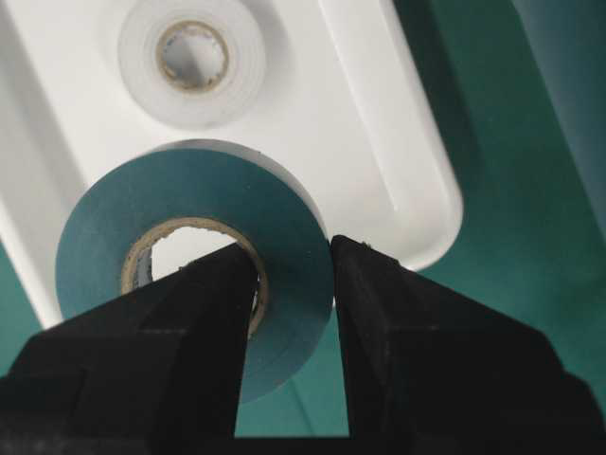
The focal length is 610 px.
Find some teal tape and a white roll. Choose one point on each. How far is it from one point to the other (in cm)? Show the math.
Teal tape: at (182, 180), depth ~ 13.7 cm
White roll: at (192, 54), depth ~ 32.8 cm
Gap in the image plane ~ 9.0 cm
Depth gap = 32.8 - 13.7 = 19.1 cm
Straight-line distance = sqrt(gap in the image plane**2 + depth gap**2) = sqrt(9.0**2 + 19.1**2) = 21.1 cm
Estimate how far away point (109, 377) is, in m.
0.079
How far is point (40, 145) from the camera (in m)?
0.332
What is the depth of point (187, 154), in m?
0.136
